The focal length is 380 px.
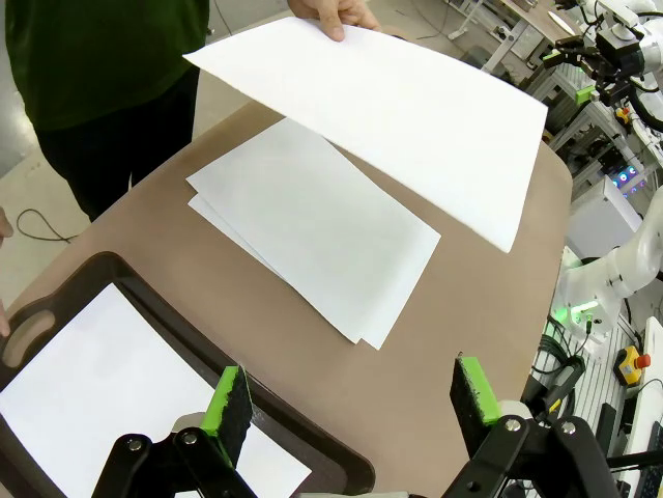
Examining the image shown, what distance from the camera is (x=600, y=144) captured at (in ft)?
6.749

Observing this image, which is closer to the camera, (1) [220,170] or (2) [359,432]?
(2) [359,432]

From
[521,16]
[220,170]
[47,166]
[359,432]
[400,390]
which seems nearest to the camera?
[359,432]

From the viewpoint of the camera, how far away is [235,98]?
1722 mm

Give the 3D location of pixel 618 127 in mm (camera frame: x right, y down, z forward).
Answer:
(1713, -746, 1654)

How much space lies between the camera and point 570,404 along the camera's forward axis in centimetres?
67.8

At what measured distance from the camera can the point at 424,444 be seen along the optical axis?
407mm

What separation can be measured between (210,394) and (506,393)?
39.8 centimetres

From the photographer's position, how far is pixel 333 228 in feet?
1.612

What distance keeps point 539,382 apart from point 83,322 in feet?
2.676

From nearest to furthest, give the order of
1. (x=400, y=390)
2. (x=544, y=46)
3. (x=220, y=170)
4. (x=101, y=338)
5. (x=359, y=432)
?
1. (x=101, y=338)
2. (x=359, y=432)
3. (x=400, y=390)
4. (x=220, y=170)
5. (x=544, y=46)

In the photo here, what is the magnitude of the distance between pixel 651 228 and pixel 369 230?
62.9 cm

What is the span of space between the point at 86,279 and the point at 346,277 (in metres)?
0.308

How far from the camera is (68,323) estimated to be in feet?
1.079

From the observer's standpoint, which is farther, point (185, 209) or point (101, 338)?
point (185, 209)

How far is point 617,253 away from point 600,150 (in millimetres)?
2000

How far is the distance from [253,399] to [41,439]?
0.240m

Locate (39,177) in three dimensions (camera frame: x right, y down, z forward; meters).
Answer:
(-1.236, -0.321, 1.234)

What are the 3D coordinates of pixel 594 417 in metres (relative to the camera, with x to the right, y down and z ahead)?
(0.654, 0.406, 0.699)

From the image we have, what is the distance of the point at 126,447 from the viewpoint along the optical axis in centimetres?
8.8

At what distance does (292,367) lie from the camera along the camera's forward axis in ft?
1.310

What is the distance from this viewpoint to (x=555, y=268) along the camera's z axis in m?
0.621

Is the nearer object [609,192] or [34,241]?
[34,241]
